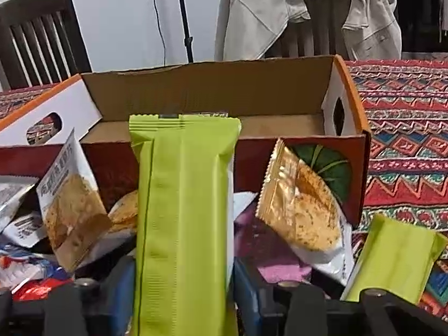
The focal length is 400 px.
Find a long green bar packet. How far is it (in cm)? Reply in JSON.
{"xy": [185, 214], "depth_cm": 14.2}
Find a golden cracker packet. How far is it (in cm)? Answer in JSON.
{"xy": [298, 209], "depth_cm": 20.2}
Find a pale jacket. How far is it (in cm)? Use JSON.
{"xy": [267, 0], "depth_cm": 109.5}
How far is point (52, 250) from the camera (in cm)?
25.1
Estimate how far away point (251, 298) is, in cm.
10.1
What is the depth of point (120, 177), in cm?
27.9
